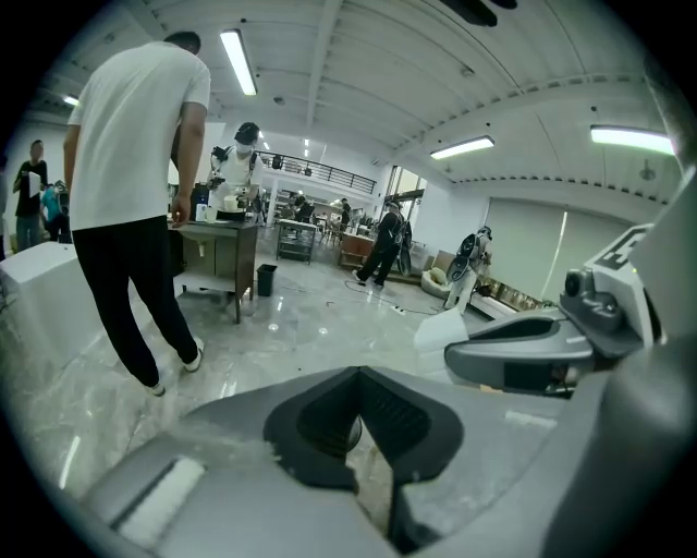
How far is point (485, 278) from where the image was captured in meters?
3.041

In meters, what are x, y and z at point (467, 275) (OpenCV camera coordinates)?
(1.838, -0.183, 2.366)

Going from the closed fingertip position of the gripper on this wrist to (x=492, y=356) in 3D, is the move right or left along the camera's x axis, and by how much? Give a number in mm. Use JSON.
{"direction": "right", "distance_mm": 85}

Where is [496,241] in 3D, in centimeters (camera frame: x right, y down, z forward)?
(300.5, -95.9, 280.0)

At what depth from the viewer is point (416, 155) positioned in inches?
112.77

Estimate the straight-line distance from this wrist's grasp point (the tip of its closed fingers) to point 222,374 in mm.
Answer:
1061

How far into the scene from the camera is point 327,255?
3590 mm

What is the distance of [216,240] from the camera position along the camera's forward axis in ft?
3.943

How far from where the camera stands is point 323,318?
1555 millimetres

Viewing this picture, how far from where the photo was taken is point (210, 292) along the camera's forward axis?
4.540 feet

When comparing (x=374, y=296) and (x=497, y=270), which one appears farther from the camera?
(x=497, y=270)

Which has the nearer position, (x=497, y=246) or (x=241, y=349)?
(x=241, y=349)

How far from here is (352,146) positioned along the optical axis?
2787mm

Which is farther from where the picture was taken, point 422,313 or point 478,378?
point 422,313

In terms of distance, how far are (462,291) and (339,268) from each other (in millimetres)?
2374

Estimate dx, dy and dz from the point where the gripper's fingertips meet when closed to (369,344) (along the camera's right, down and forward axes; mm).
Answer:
(123, 444, 1242)

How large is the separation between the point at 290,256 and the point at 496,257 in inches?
169.31

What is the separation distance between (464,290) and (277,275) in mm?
2953

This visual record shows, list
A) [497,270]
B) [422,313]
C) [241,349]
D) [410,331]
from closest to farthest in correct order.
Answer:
[241,349] → [410,331] → [422,313] → [497,270]

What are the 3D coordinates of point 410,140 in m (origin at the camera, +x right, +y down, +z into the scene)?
(0.988, -2.604, 2.274)

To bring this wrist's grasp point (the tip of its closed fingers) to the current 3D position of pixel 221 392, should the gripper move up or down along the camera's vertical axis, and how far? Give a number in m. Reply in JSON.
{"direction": "down", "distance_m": 0.493}

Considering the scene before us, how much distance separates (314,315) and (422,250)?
3895mm

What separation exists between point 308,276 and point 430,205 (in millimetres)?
4185

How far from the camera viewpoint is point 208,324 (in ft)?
3.314

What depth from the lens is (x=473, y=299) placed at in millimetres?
3053

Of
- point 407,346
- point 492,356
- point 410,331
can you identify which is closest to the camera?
point 492,356

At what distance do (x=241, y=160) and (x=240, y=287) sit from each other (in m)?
1.122
